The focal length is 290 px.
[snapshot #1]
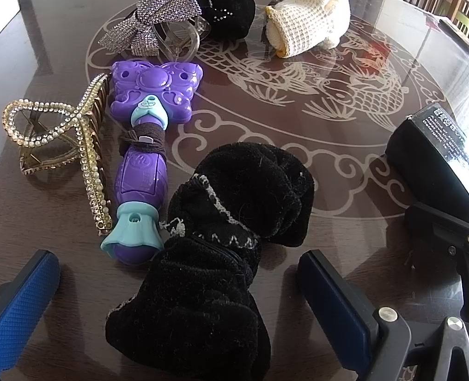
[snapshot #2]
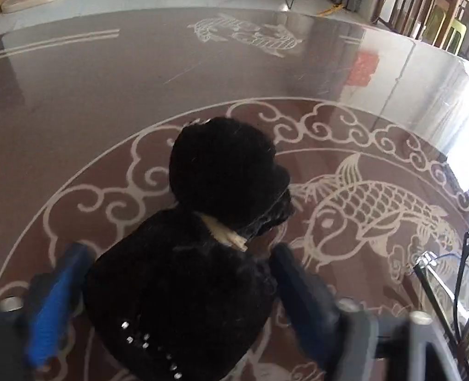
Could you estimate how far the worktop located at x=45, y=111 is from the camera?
6.0 in
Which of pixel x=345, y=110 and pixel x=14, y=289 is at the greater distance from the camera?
Pixel x=345, y=110
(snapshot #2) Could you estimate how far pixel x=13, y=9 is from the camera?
54.1 in
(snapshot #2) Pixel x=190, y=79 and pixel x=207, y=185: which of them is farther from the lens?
Pixel x=190, y=79
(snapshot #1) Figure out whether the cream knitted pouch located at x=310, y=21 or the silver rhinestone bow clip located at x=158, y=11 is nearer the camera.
The silver rhinestone bow clip
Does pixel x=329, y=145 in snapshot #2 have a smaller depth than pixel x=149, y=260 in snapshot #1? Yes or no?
No
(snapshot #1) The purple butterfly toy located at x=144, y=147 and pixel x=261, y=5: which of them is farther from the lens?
Pixel x=261, y=5
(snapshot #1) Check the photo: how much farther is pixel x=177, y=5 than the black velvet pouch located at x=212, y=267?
2.5 in
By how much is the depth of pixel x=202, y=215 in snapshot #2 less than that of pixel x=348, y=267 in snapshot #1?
1.3 in
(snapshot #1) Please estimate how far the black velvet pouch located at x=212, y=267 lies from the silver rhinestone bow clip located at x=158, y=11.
6.0 in
